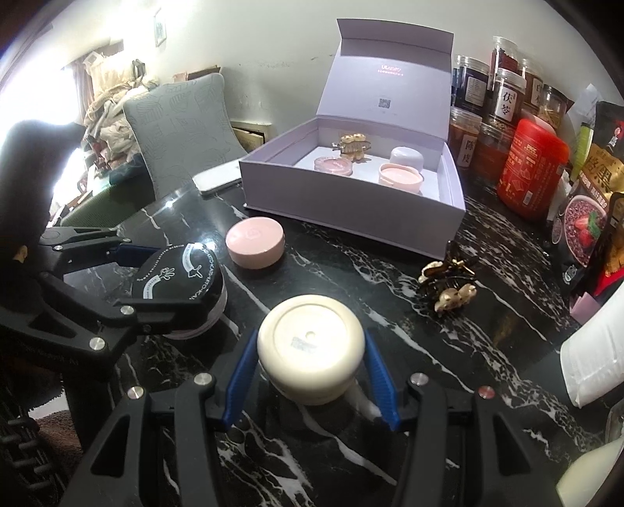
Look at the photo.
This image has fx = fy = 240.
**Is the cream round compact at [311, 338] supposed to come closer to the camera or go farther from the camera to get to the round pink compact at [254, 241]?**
Farther

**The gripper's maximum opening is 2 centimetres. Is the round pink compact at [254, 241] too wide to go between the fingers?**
Yes

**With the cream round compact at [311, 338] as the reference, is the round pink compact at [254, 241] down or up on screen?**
Up

